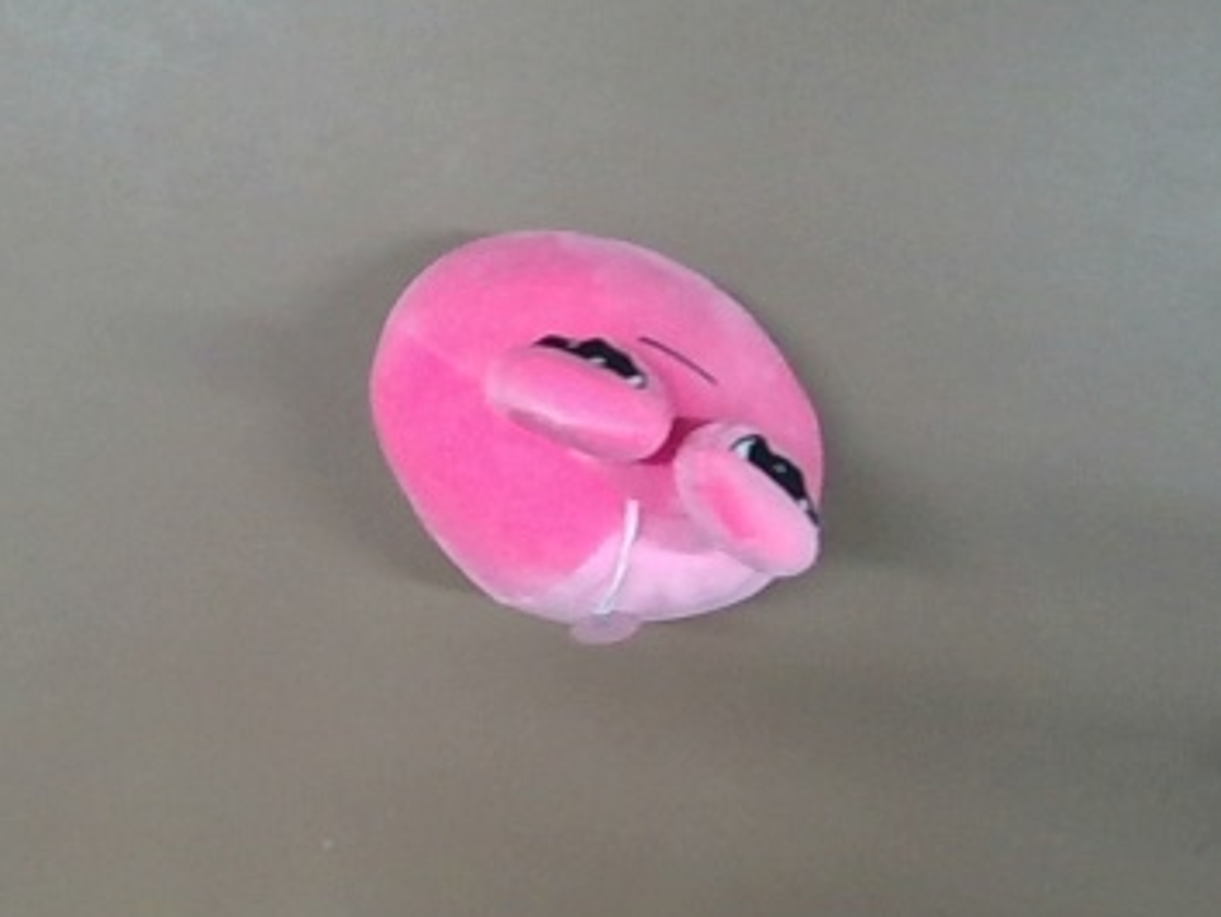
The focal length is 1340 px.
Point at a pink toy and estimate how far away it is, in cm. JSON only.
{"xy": [594, 429], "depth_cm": 42.9}
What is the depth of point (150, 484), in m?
0.616
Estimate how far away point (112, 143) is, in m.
0.580
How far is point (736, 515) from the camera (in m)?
0.434
